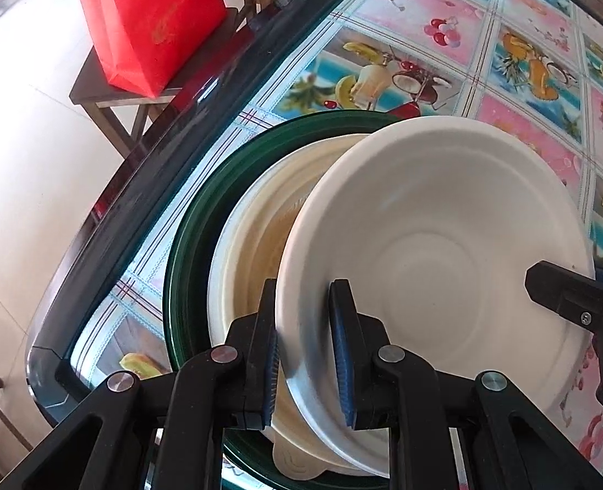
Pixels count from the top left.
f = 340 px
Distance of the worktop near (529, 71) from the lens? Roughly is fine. Around 27 cm.
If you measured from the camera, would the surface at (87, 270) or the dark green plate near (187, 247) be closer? The nearer one is the dark green plate near (187, 247).
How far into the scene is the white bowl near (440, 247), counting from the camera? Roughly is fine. Depth: 15 cm.
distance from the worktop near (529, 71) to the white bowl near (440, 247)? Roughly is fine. They're about 28 cm apart.
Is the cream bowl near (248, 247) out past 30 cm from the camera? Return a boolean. False
